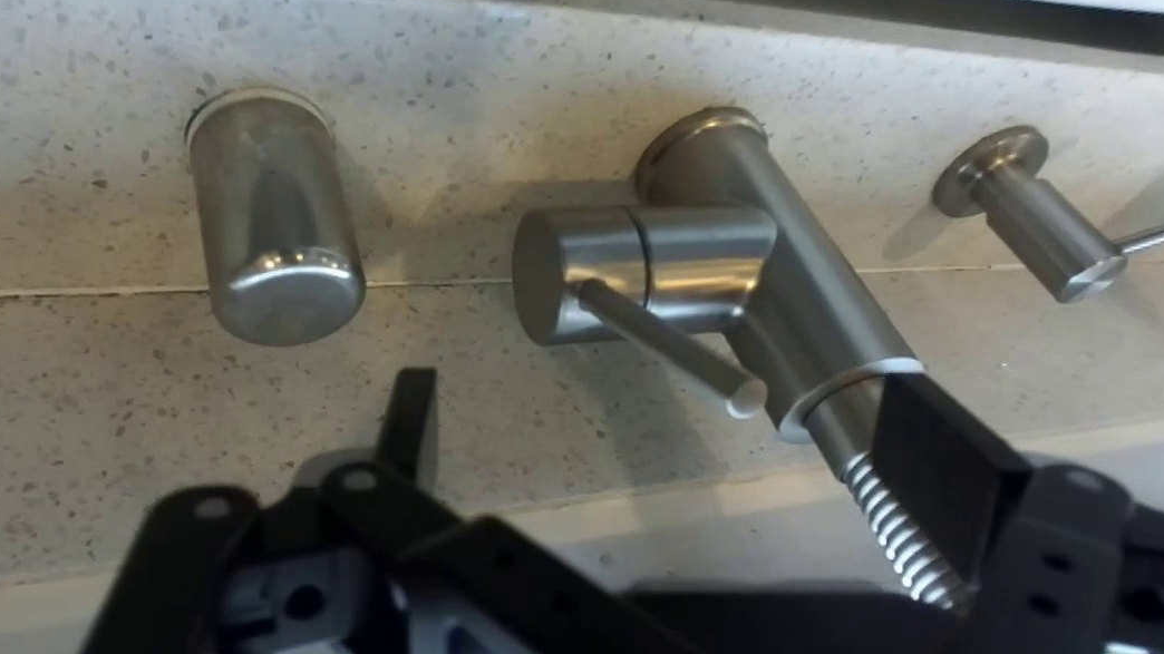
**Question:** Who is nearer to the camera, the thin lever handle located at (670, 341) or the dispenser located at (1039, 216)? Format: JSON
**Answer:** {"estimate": "thin lever handle"}

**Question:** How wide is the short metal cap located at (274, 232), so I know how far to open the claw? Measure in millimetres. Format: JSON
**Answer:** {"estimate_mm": 41}

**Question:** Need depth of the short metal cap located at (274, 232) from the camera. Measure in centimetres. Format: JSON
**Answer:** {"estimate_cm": 22.0}

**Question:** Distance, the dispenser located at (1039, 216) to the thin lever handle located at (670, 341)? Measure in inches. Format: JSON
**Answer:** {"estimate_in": 9.8}

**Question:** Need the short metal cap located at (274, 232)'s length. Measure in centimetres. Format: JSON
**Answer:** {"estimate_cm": 7.9}

